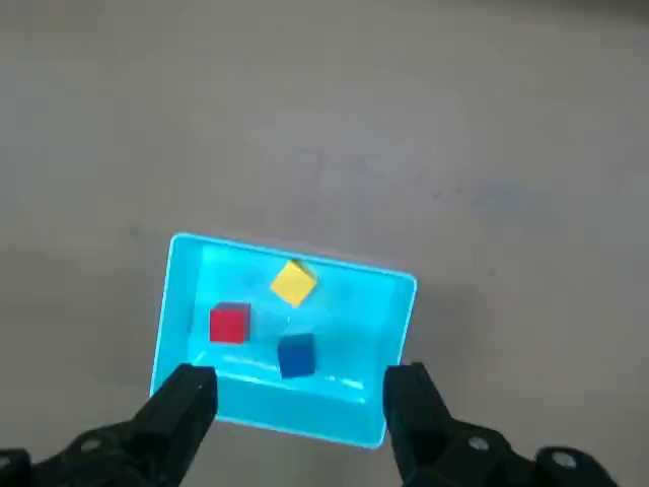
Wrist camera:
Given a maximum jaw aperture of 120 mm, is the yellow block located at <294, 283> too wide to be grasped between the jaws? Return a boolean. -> false
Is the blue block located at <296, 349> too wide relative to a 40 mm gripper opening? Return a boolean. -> true
